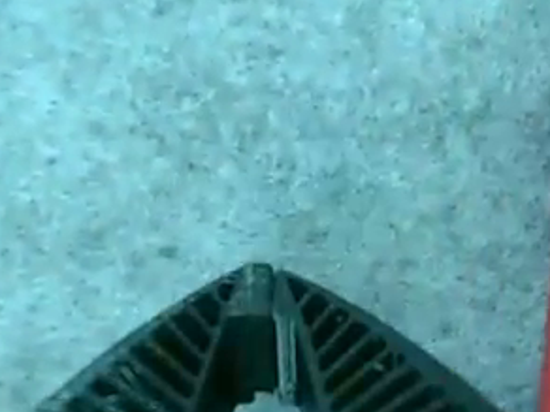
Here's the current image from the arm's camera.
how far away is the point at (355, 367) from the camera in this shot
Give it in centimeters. 10.7 centimeters
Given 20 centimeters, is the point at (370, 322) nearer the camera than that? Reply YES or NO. YES
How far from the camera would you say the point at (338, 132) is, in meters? 0.134 meters
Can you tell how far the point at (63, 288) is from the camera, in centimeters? 13.4 centimeters
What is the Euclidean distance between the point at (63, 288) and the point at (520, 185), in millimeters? 73 millimeters
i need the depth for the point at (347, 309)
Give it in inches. 4.5 inches
